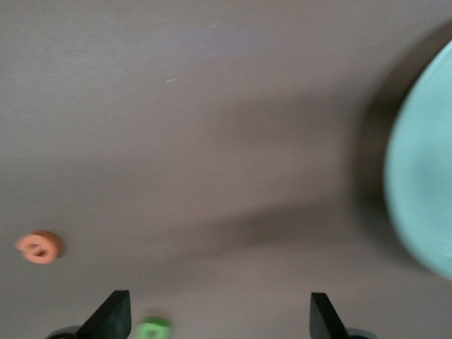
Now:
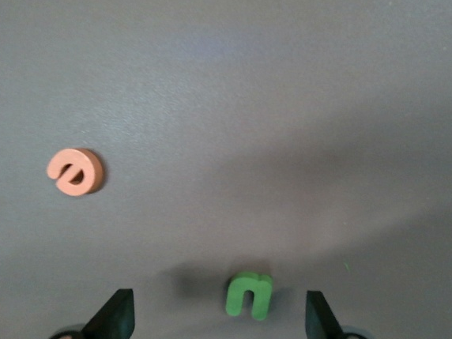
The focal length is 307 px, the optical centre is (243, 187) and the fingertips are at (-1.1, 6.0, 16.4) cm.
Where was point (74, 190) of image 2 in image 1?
[40, 260]
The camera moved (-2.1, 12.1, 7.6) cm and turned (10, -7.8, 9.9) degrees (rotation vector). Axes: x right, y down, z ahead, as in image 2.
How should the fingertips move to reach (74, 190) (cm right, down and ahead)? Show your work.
Match in image 1: (40, 260)
Lens distortion: small
Corrected for the turn = (40, 260) rotated by (-10, 7.8, -9.9) degrees = (104, 342)
Parallax in y = 342 - 190 = 152 px
Pixels from centre = 342 - 187 = 155 px
Depth = (focal length · move down - pixels from centre · move ahead) / parallax = (307 · 12.1 - 155 · 7.6) / 152 = (3714.7 - 1178) / 152 = 2536.7 / 152 = 16.7 cm
Right of the camera = (x - centre x) · depth / focal length = (74 - 243) · 16.7 / 307 = -9.2 cm
Down from the camera = (y - centre y) · depth / focal length = (190 - 187) · 16.7 / 307 = 0.2 cm
Offset = (right, down, depth) - fingertips = (-9.2, 0.2, 16.7) - (-1.1, 6.0, 16.4) = (-8.1, -5.8, 0.3) cm
If I closed now, would that point be between the fingertips? no
